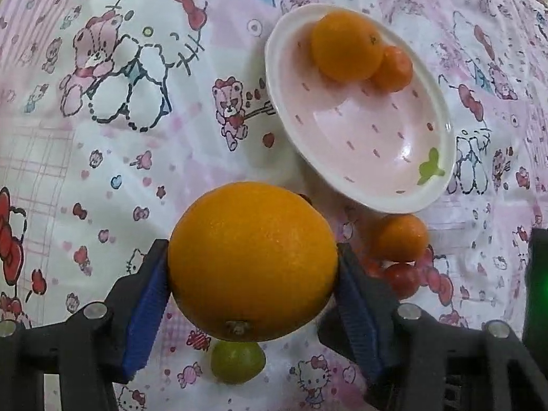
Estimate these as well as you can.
Using a camera frame where z increases straight out from the lens, is the z value of the red fruit at x=402, y=277 smaller than that of the mandarin at x=250, y=254? No
Pushing the mandarin at x=250, y=254 away from the red fruit at x=402, y=277: right or left, camera view? Left
Suppose you trimmed away the right half of the picture. Would most of the plate at x=385, y=149 remain? No
If a portrait-mode effect kept the foreground crisp and blurred the background, which of the red fruit at x=402, y=277 or the mandarin at x=250, y=254 would end up sharper? The mandarin
In a right-to-left scan of the image, is the plate at x=385, y=149 met after or before the midpoint? Before
Is the red fruit at x=402, y=277's center x pixel coordinate greater than the mandarin at x=250, y=254's? Yes
